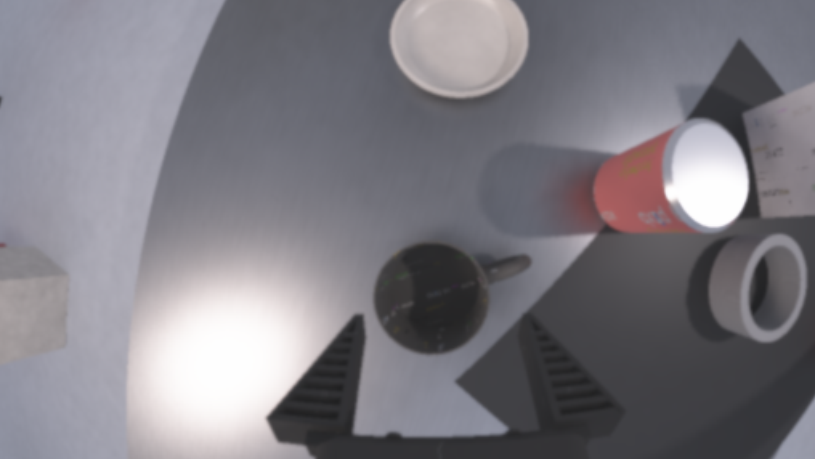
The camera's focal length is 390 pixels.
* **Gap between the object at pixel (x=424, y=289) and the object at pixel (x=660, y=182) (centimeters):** 7.3
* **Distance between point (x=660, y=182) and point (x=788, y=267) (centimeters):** 23.0
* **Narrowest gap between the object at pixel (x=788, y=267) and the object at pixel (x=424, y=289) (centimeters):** 18.6
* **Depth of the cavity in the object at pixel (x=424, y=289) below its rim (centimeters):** 6.2
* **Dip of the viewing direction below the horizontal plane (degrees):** 83
